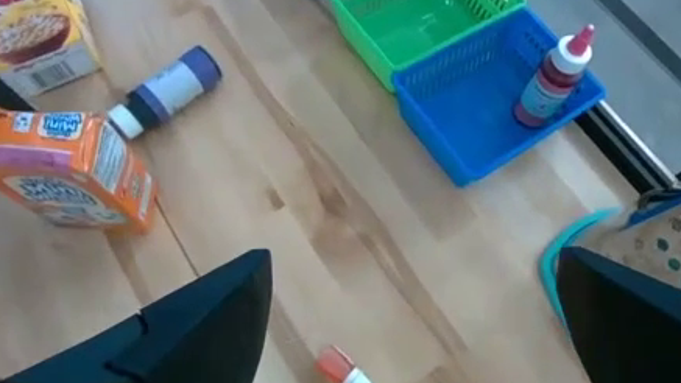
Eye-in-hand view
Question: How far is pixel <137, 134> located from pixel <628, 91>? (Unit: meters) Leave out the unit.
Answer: 1.521

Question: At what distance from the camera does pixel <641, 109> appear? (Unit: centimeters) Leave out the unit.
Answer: 146.8

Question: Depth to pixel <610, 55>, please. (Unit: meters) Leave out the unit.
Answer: 1.546

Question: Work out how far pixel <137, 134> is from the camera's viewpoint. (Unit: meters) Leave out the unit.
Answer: 0.430

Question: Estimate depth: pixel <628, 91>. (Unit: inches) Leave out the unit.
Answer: 58.8

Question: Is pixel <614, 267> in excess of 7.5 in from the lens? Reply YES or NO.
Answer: NO

